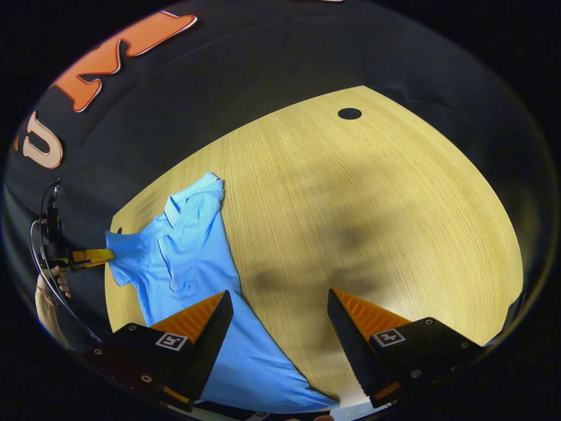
Can you tell me which is farther away, the spot at pixel (157, 116) or the spot at pixel (170, 304)? Return JSON.
Answer:
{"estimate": "spot at pixel (157, 116)"}
I want to know how far the spot at pixel (264, 356) is from the camera. (Unit: inches) Return JSON.
Answer:
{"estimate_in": 7.0}
Is the spot at pixel (190, 116) located more distant from the camera compared to the spot at pixel (213, 293)? Return JSON.
Answer:
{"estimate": true}
For this image, is the camera closer to the spot at pixel (232, 274) or not, when compared with the spot at pixel (162, 328)? Return JSON.
Answer:
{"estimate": false}
What distance is there between the spot at pixel (190, 116) and the spot at pixel (162, 328) (inches)? Return JSON.
Answer:
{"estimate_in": 18.6}
